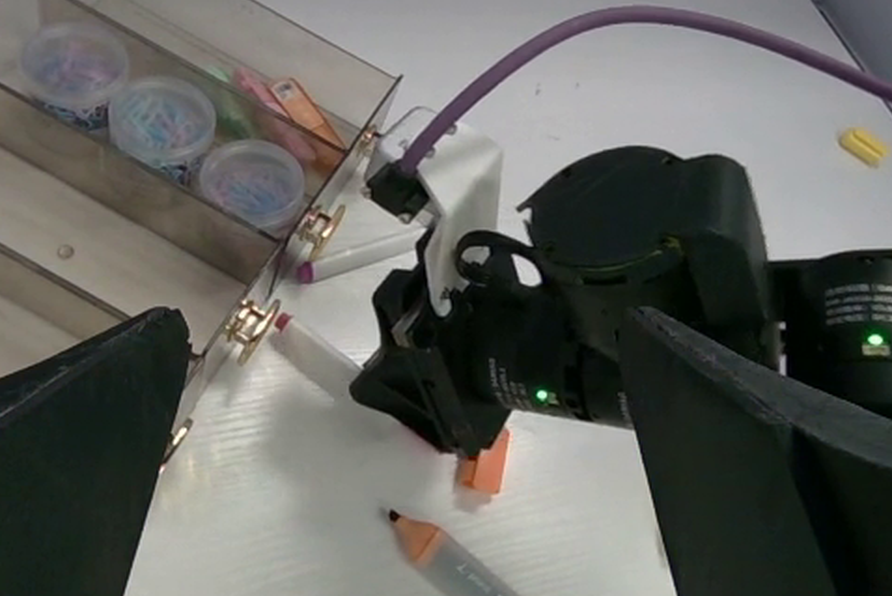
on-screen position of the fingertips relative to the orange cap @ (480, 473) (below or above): Above
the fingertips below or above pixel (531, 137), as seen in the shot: Below
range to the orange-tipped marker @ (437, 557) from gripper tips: 11.1 in
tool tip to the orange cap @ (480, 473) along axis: 3.1 in
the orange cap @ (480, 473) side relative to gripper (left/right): Right
